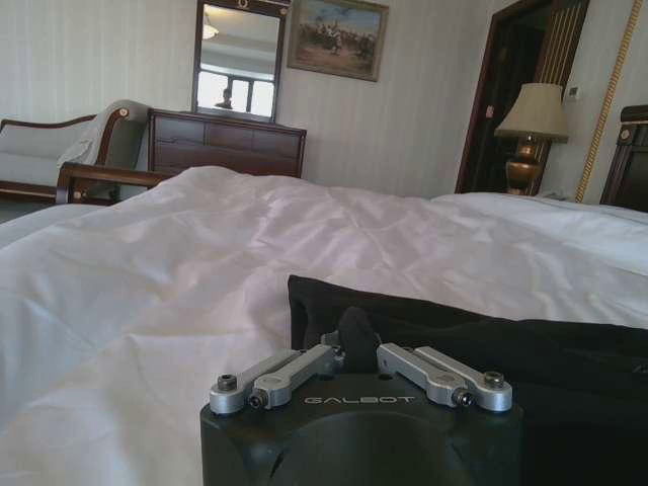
**Question:** Quick one: depth of point (33, 464)?
**Answer:** 0.20 m

**Question:** Compute the depth difference, point (331, 118) minus point (145, 338).
**Answer:** 3.23 m

**Question:** What's the camera's distance to point (68, 345)?
**Answer:** 0.29 m

**Question:** Verify: point (169, 129) has smaller depth from the camera than point (558, 119). Reply YES or NO.
**Answer:** NO

**Question:** Find the distance between point (230, 52) and the camera.
**Answer:** 3.24 m

